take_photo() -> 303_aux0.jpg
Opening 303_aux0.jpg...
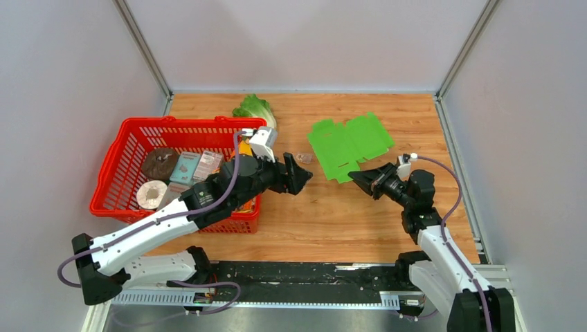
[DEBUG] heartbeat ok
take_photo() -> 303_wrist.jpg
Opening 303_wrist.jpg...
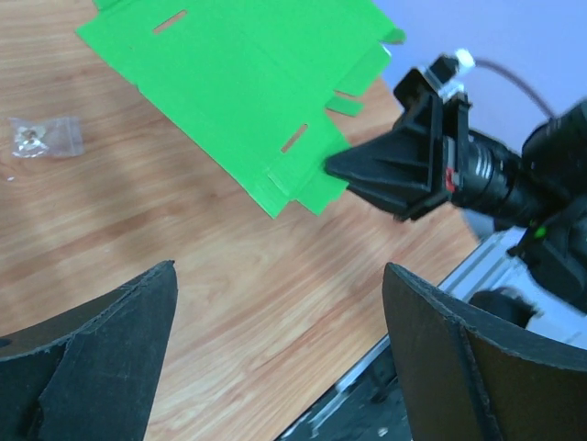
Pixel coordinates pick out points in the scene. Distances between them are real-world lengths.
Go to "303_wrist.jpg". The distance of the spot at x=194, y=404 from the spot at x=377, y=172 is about 27.6 cm.
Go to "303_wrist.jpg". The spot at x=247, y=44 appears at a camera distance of 29.9 cm.
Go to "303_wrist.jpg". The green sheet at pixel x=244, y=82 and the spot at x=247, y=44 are 3.3 cm apart.
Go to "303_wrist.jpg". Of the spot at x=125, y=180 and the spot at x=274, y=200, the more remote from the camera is the spot at x=125, y=180.
